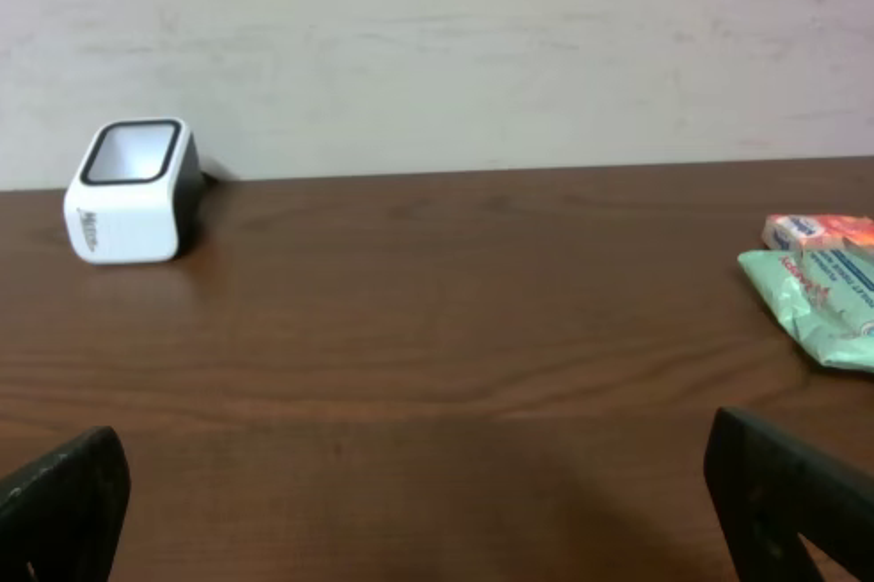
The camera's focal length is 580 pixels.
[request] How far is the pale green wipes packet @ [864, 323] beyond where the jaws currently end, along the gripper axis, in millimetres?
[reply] 207
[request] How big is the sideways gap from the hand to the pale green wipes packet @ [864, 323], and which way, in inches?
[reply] right: 10.1
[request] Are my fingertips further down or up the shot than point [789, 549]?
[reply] up
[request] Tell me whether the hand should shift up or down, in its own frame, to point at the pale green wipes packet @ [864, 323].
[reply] down
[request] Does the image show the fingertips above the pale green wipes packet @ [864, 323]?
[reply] no
